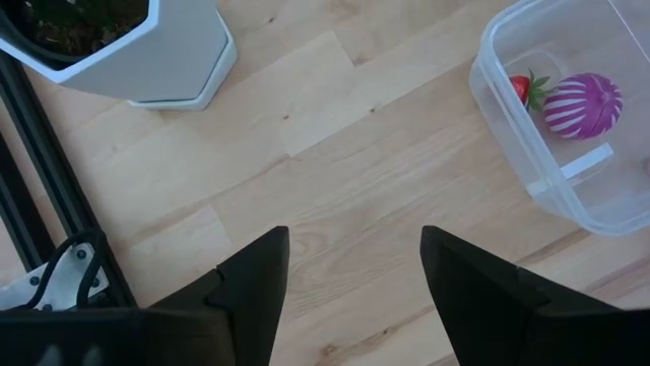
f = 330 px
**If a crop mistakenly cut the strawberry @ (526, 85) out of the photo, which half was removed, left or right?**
right

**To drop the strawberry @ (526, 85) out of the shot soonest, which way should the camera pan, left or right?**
left

